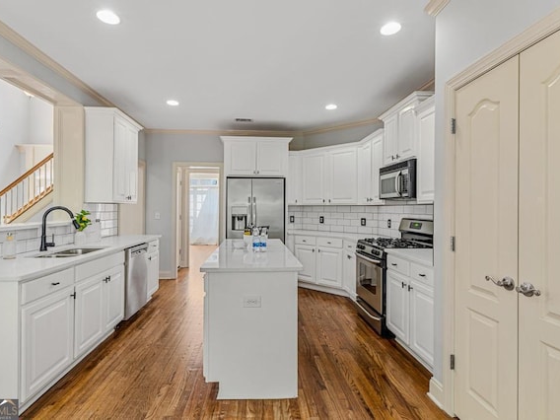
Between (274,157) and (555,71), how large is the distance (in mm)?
4139

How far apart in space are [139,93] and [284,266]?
3021mm

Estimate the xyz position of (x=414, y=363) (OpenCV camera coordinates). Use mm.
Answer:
(1125, 1283, 2790)

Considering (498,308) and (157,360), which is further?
(157,360)

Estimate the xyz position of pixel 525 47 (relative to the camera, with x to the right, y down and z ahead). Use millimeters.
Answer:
(1138, -754, 1564)

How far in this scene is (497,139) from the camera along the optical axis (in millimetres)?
1745

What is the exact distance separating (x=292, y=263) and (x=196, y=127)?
4.03 meters

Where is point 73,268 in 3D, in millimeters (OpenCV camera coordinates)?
(-1598, 453, 2504)

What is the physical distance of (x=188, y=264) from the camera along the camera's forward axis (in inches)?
279

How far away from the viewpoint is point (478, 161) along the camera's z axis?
1.88m

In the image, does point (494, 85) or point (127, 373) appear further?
point (127, 373)

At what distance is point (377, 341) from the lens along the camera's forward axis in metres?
3.26

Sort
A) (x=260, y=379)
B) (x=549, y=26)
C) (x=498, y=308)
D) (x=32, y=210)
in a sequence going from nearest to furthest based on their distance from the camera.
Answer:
(x=549, y=26)
(x=498, y=308)
(x=260, y=379)
(x=32, y=210)

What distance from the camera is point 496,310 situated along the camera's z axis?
1745 millimetres

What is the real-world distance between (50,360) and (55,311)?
329mm

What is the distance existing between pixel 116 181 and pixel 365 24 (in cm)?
312

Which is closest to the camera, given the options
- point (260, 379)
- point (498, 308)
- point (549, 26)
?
point (549, 26)

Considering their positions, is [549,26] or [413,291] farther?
[413,291]

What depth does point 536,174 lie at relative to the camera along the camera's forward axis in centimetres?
151

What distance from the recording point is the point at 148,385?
2388 millimetres

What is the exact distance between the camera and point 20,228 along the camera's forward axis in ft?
8.88

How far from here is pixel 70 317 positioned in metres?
2.47

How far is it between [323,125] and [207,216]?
22.7ft
